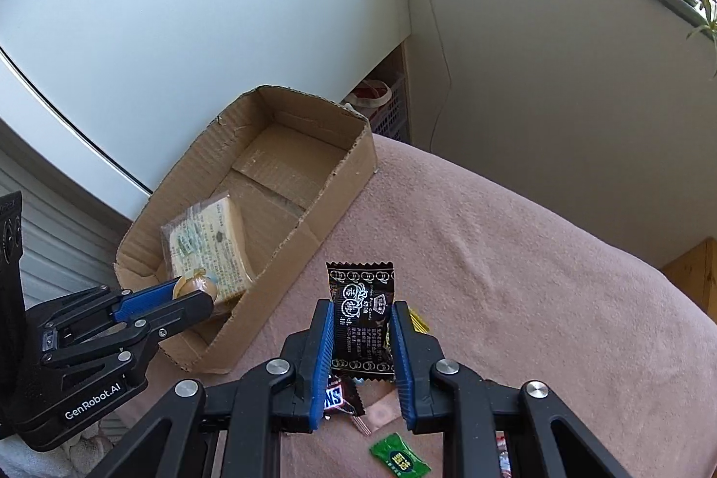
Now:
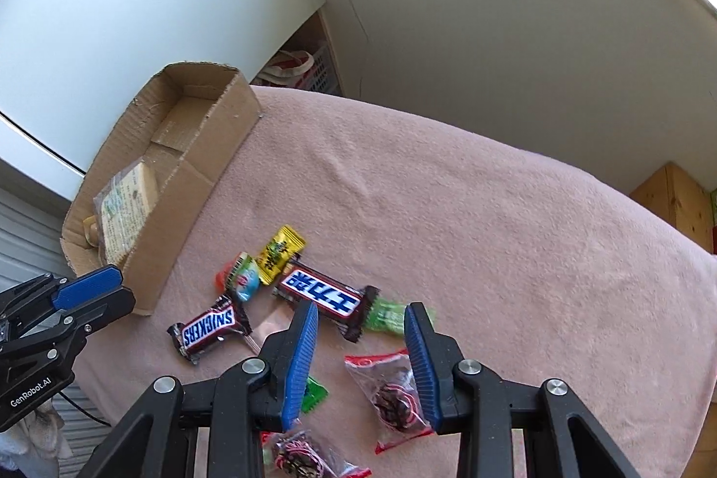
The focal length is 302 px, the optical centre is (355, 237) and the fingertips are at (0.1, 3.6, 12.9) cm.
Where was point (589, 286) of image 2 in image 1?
[650, 380]
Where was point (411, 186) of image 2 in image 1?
[531, 282]
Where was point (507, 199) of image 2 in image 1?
[605, 301]
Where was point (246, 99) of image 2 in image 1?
[368, 153]
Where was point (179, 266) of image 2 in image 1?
[271, 327]
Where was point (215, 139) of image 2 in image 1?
[335, 198]
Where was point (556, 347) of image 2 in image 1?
[617, 431]
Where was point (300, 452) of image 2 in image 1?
out of view
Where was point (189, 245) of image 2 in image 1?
[285, 307]
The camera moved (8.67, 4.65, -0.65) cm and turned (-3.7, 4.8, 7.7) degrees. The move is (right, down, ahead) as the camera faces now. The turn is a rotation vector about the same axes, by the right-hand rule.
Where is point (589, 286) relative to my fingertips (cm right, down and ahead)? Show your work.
In image 1: (650, 380)
Lens distortion: too large to triangulate
Depth ≈ 18.7 cm
Right of the camera ≈ 18.9 cm
Down from the camera ≈ 3.9 cm
Offset = (right, down, depth) - fingertips = (18.9, 3.9, 18.7) - (0.1, 3.6, 12.9) = (18.8, 0.3, 5.8) cm
Would the fingertips close on that exact spot? no
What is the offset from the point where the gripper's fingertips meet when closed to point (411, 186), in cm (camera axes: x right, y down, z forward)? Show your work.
In image 1: (531, 282)
Lens distortion: too large to triangulate
Depth ≈ 24.2 cm
Right of the camera ≈ 4.6 cm
Down from the camera ≈ -4.2 cm
Offset = (right, down, depth) - fingertips = (4.6, -4.2, 24.2) - (0.1, 3.6, 12.9) = (4.5, -7.8, 11.3) cm
Would the fingertips close on that exact spot? no
